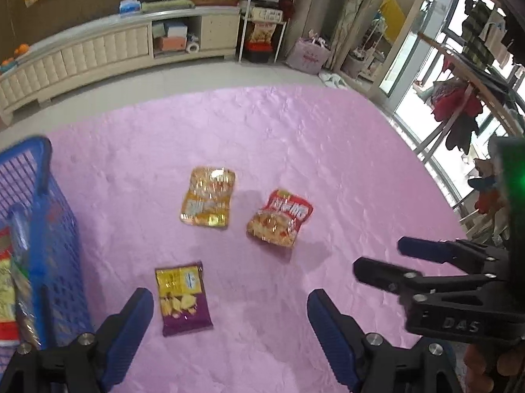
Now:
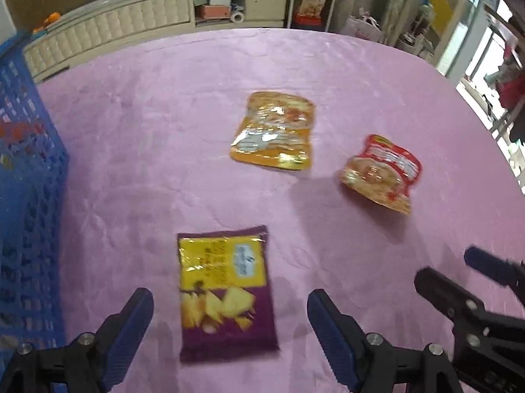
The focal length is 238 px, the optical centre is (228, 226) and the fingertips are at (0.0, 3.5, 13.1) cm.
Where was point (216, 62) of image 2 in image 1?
[171, 138]
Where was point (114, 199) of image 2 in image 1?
[115, 250]
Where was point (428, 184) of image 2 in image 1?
[321, 217]
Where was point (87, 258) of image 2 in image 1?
[105, 287]
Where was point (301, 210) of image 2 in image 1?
[222, 250]
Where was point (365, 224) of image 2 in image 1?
[263, 254]
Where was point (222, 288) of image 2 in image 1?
[180, 295]
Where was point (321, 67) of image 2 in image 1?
[249, 132]
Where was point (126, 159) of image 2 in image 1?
[118, 222]
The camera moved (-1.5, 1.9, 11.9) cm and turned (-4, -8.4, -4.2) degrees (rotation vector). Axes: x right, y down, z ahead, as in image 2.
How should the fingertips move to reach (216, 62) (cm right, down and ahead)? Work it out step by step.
Same point in image 1: (171, 138)
Lens distortion: too large to triangulate
Depth by eye: about 21.7 cm
Right of the camera: about -1.3 cm
Down from the camera: about -18.1 cm
Offset = (right, down, depth) - fingertips = (-1.3, -18.1, 21.7) - (0.0, 3.5, 13.1) = (-1.3, -21.6, 8.6) cm
If I closed now, would that point be between the fingertips? no
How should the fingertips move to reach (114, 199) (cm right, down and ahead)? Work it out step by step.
Same point in image 1: (115, 250)
Lens distortion: too large to triangulate
Depth by eye: about 14.7 cm
Right of the camera: about -7.7 cm
Down from the camera: about -1.8 cm
Offset = (right, down, depth) - fingertips = (-7.7, -1.8, 14.7) - (0.0, 3.5, 13.1) = (-7.7, -5.3, 1.6) cm
If I closed now, would that point be between the fingertips? no
